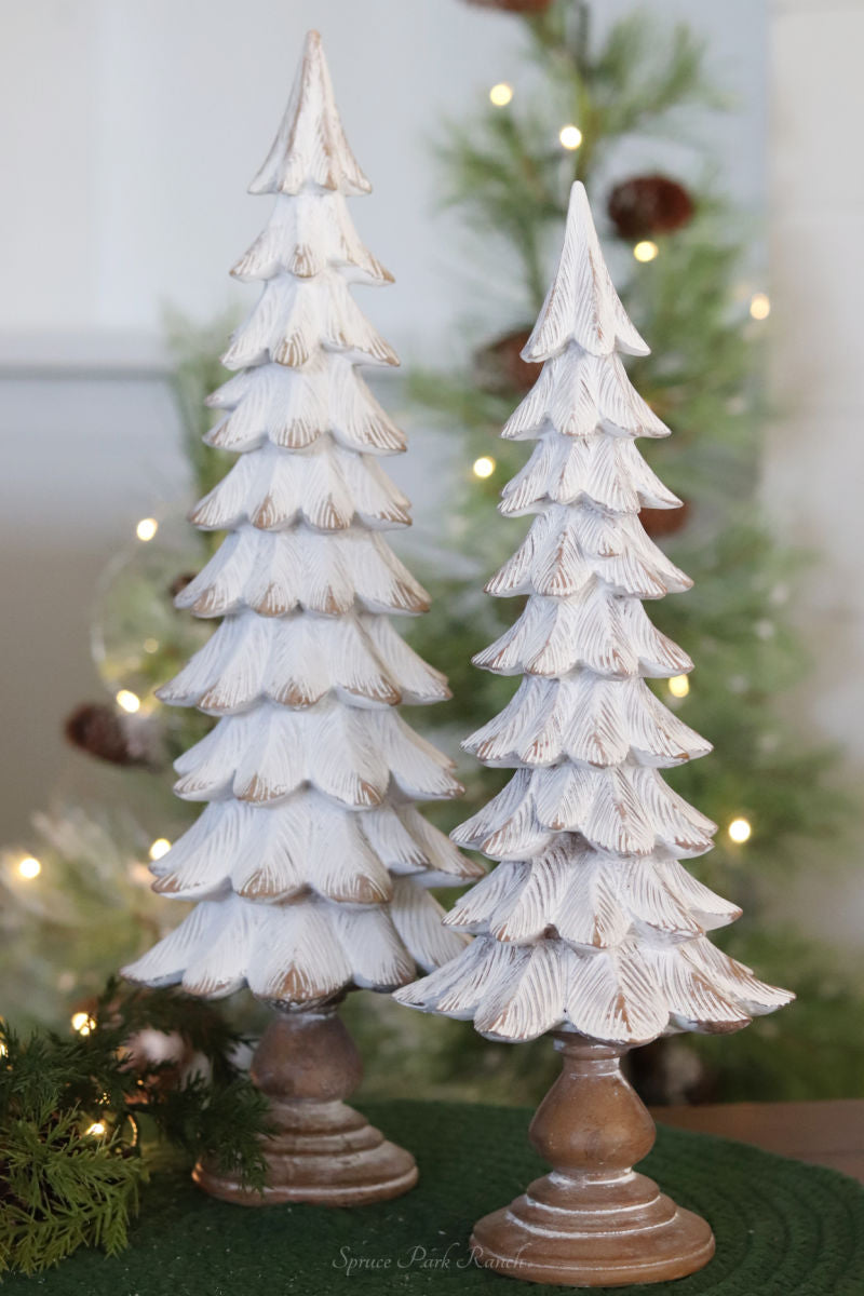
Q1. Does the tree treetop point at (x=582, y=297) lie farther from the camera than the pine cone at (x=112, y=734)?
A1. no

Q2. When you look at this picture and think about how far things are from the camera, which would you say is nearer, point (x=75, y=225) or the tall white tree figurine at (x=306, y=686)?
A2. the tall white tree figurine at (x=306, y=686)

Q3. At what distance from the camera does the round base foot at (x=592, y=1233) appear (centimeters)? Roughly is fine.
A3. 74 cm

Q4. Based on this photo, what's the distance between the tree treetop point at (x=582, y=297) and the round base foot at (x=592, y=1233) (centimeters)? Roughly is fine.
A4. 30 cm

